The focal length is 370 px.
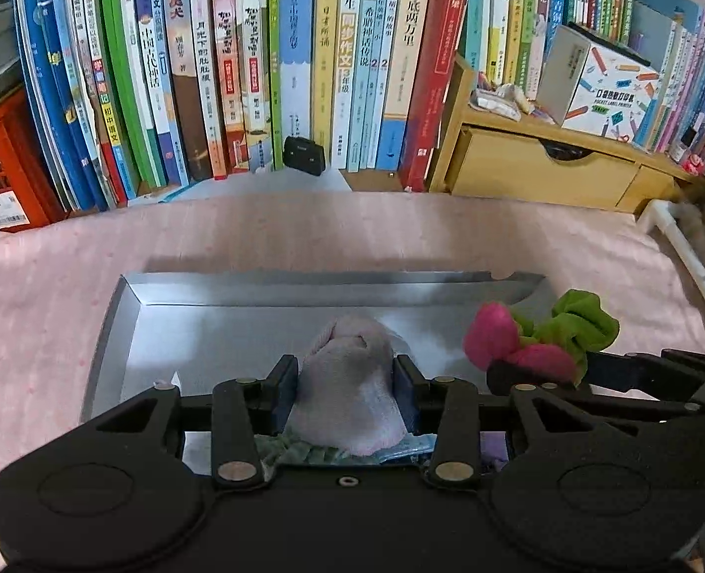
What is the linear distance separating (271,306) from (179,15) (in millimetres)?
228

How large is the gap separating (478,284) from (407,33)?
0.204 metres

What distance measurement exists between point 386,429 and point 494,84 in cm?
33.0

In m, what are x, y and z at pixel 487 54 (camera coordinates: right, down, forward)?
(0.131, -0.220, 0.287)

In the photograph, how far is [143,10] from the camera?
180 millimetres

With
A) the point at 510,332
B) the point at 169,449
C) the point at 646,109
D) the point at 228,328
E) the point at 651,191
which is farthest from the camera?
the point at 651,191

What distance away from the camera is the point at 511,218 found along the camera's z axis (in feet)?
1.062

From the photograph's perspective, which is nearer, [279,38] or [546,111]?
[279,38]

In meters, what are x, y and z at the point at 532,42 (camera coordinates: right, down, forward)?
(0.176, -0.234, 0.271)

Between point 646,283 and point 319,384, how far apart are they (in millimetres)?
361

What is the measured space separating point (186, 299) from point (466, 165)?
0.248m

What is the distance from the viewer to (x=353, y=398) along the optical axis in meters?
0.128

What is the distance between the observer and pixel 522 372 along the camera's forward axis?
6.25 inches

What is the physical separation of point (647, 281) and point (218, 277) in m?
0.401

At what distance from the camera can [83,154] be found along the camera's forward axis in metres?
0.239

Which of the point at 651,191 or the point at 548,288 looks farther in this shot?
the point at 651,191

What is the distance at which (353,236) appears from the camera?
0.290 metres

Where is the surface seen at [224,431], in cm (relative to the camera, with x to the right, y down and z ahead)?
(-2.7, 3.1, 7.2)

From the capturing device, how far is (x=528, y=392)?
89mm

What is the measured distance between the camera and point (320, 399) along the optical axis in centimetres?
12.9

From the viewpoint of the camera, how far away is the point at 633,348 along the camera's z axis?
0.820 feet

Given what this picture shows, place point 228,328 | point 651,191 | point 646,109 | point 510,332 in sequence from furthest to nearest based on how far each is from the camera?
point 651,191
point 646,109
point 228,328
point 510,332
